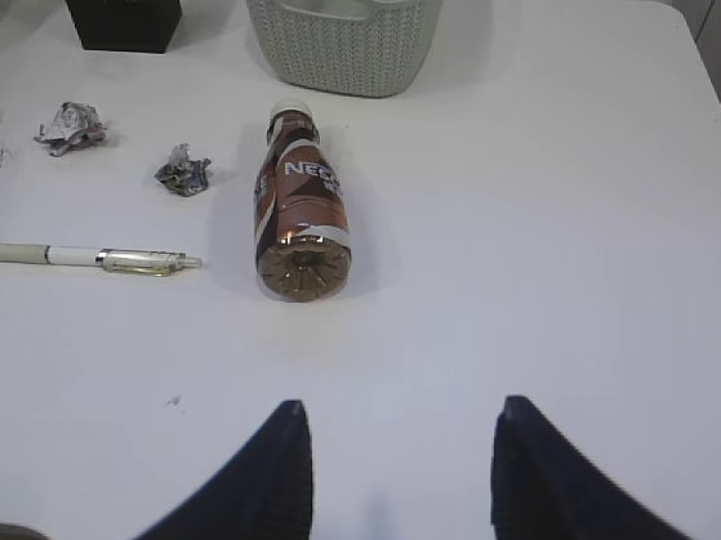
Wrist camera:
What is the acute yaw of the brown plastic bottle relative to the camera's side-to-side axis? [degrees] 85
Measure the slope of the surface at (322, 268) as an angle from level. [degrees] 87
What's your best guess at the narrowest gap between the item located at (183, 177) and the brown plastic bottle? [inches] 1.9
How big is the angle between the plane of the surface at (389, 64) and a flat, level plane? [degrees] 77
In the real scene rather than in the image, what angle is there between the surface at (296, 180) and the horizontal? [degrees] 5
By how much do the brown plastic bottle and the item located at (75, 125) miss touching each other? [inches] 5.1
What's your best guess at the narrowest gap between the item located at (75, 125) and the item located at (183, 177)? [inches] 2.4
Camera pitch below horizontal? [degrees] 51
